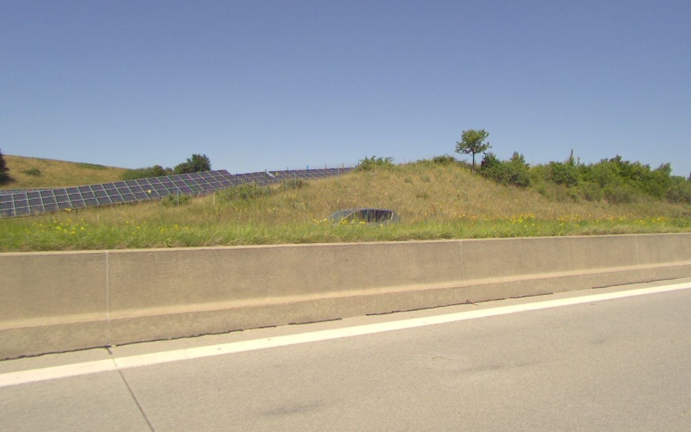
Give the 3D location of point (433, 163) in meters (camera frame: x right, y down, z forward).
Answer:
(9.38, -5.49, 54.61)

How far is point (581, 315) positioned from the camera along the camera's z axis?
6.90 meters

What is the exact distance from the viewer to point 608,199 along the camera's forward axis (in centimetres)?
6151

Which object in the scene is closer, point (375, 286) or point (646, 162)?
point (375, 286)

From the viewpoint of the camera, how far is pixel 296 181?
40229 mm

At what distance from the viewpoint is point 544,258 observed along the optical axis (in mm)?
9014

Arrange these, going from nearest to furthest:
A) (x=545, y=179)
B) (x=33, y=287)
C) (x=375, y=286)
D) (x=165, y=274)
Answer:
(x=33, y=287) → (x=165, y=274) → (x=375, y=286) → (x=545, y=179)

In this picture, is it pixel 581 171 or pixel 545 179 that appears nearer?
pixel 545 179

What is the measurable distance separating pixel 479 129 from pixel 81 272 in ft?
180

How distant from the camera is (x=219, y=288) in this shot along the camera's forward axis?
5701 mm

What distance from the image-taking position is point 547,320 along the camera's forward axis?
648cm

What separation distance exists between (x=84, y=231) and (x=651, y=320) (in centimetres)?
692

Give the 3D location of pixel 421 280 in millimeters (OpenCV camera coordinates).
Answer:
(1088, 886, 7375)

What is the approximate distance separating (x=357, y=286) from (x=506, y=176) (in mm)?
54648

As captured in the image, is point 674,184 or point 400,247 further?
point 674,184

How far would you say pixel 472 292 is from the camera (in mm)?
7877

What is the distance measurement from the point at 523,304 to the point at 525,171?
172 ft

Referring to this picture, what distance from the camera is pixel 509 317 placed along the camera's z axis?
6.58m

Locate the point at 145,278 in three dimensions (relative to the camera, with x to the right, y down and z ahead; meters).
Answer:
(-2.13, 0.63, 5.26)

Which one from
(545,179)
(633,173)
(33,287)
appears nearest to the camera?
(33,287)

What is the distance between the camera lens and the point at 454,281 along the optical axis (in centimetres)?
768

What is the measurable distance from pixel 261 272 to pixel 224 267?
45 centimetres

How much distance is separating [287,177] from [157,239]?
3468 cm
